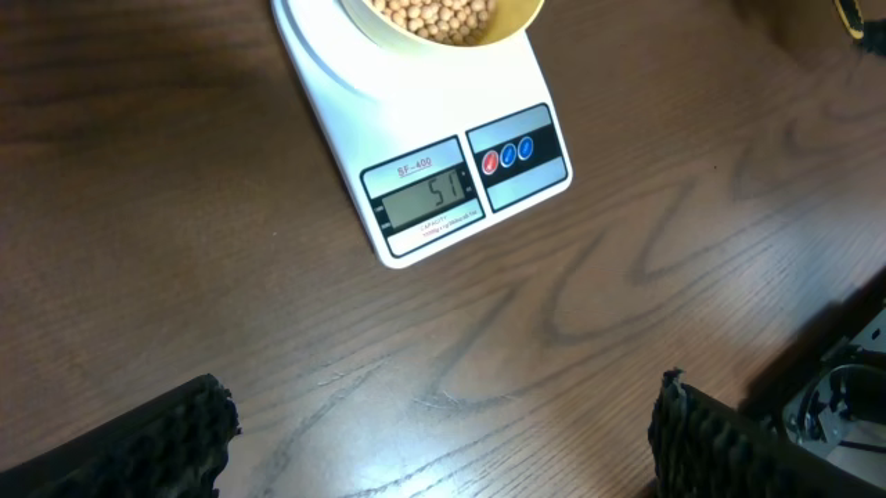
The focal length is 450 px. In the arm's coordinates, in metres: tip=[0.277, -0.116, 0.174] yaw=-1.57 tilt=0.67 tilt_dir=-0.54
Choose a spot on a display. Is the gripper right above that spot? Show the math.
Display: at (435, 192)
Spot straight below the gripper: (327, 335)
Gap right in the picture ~ 0.059 m
Gap up in the picture ~ 0.087 m
Picture right, in the arm's axes = (cos(yaw), sin(yaw)) = (cos(-1.57), sin(-1.57)) = (0.001, -1.000)
Picture up, in the arm's axes = (-sin(yaw), cos(yaw)) = (1.000, 0.001)
Move = gap right * picture right + gap up * picture up = 0.059 * (0.001, -1.000) + 0.087 * (1.000, 0.001) = (0.087, -0.059) m
Goal = tip + move = (0.277, -0.116) + (0.087, -0.059) = (0.364, -0.175) m
Distance to move = sqrt(0.087**2 + (-0.059)**2) = 0.105 m
Lined up (within 0.02 m)? 0.105 >= 0.02, so no
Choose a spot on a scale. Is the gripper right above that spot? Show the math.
Scale: at (440, 129)
Spot straight below the gripper: (327, 335)
Gap right in the picture ~ 0.059 m
Gap up in the picture ~ 0.125 m
Picture right, in the arm's axes = (cos(yaw), sin(yaw)) = (cos(-1.57), sin(-1.57)) = (0.001, -1.000)
Picture up, in the arm's axes = (-sin(yaw), cos(yaw)) = (1.000, 0.001)
Move = gap right * picture right + gap up * picture up = 0.059 * (0.001, -1.000) + 0.125 * (1.000, 0.001) = (0.125, -0.059) m
Goal = tip + move = (0.277, -0.116) + (0.125, -0.059) = (0.402, -0.175) m
Distance to move = sqrt(0.125**2 + (-0.059)**2) = 0.138 m
Lined up (within 0.02 m)? 0.138 >= 0.02, so no
